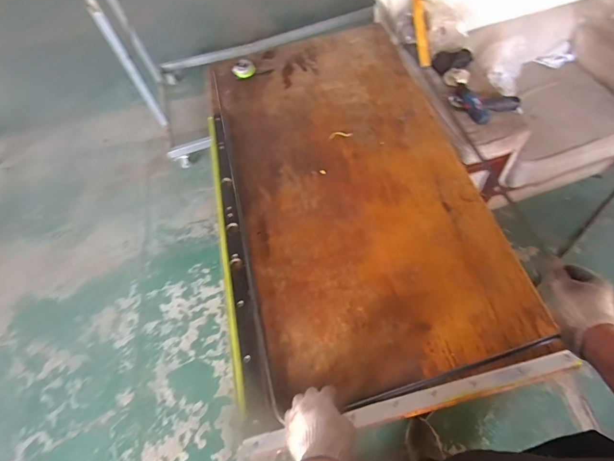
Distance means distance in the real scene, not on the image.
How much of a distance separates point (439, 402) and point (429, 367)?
0.207 ft

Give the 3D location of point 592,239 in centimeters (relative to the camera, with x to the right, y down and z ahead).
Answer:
(122.8, 3.8, 149.8)

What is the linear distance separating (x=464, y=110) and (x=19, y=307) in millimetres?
2073

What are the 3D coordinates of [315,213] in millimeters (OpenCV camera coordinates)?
(24, -45, 901)

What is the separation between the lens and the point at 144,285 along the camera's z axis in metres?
1.679

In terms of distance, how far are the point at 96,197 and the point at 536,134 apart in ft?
7.072

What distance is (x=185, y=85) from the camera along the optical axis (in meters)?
2.332

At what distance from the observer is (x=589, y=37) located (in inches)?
57.01

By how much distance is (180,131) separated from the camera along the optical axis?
1.989 m

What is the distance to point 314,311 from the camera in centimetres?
78.1

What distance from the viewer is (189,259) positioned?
1747 mm

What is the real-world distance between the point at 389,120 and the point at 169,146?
132.1cm

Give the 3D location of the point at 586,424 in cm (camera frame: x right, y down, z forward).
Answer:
(97.6, 67.2, 123.5)

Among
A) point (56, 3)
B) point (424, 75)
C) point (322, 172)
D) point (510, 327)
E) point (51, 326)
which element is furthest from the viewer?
point (56, 3)

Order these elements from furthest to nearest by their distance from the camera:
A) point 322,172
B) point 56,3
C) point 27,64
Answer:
point 27,64, point 56,3, point 322,172

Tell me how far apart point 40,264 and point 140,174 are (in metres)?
0.640

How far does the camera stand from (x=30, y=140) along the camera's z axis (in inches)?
88.25

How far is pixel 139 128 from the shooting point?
217.5 cm

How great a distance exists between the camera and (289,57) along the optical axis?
3.922 feet

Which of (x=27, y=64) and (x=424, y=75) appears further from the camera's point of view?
(x=27, y=64)

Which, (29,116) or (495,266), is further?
(29,116)

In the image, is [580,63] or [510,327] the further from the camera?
[580,63]

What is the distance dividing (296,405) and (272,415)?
9.8 cm
